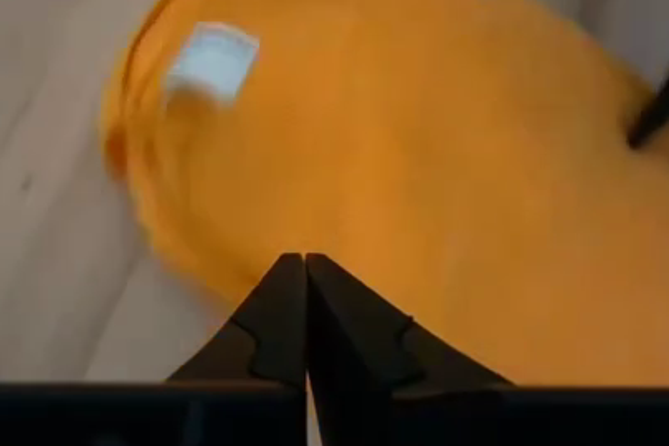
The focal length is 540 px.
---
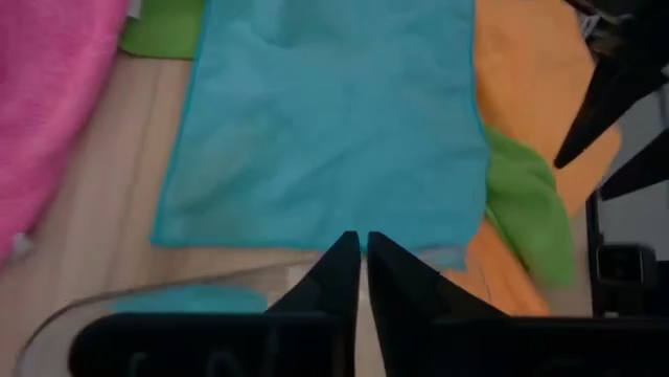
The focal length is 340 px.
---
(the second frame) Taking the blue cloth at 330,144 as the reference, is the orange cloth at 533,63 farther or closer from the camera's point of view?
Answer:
farther
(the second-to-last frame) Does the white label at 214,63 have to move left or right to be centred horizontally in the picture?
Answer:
right
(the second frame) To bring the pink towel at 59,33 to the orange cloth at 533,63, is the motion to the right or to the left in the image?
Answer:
right
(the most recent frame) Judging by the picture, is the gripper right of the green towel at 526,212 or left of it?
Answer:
left
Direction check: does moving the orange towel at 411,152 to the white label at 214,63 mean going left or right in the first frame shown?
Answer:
left
